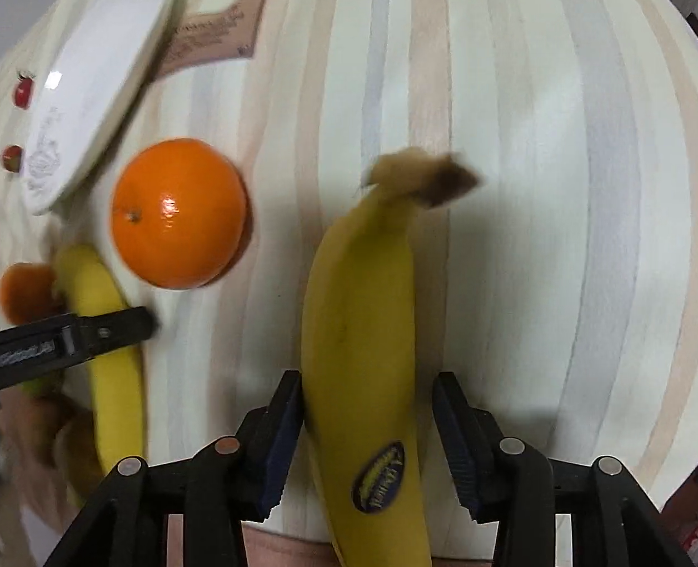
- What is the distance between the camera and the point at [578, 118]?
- About 9.8 cm.
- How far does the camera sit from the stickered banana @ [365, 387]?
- About 9.0 cm.
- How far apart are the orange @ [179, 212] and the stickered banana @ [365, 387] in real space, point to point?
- About 8.3 cm.
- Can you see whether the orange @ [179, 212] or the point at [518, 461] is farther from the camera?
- The orange @ [179, 212].
